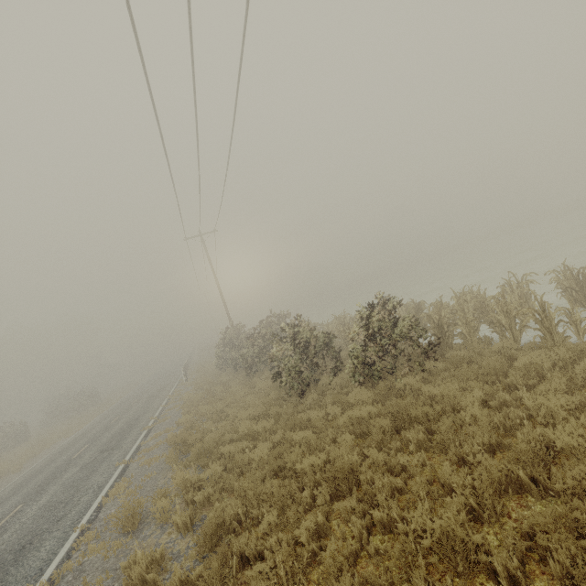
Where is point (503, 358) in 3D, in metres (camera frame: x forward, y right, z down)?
(7.82, 5.61, 1.75)

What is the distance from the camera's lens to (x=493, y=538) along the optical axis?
150 inches

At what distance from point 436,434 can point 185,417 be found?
35.2ft

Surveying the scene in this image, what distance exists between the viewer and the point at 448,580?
3135 mm

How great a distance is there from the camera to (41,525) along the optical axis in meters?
8.50

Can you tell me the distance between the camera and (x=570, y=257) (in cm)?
1877

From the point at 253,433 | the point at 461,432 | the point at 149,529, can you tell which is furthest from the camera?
the point at 253,433

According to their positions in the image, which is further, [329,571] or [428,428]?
[428,428]

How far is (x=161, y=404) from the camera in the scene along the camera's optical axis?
67.8 ft

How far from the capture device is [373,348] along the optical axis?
378 inches

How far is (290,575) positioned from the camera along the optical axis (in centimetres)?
402

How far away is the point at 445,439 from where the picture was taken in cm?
547

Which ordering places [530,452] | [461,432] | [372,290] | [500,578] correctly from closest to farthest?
1. [500,578]
2. [530,452]
3. [461,432]
4. [372,290]

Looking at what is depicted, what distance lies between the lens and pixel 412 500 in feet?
16.0

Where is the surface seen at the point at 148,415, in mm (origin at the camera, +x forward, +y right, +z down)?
(18438, -9075, 7692)

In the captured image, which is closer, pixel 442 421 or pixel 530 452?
pixel 530 452

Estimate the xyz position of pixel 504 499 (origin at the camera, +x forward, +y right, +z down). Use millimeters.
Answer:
(3879, 2794, 2733)

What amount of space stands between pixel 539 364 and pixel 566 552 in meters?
5.30

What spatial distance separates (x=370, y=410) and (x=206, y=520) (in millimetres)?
4340

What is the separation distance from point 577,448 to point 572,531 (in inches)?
64.3

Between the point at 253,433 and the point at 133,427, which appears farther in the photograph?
the point at 133,427
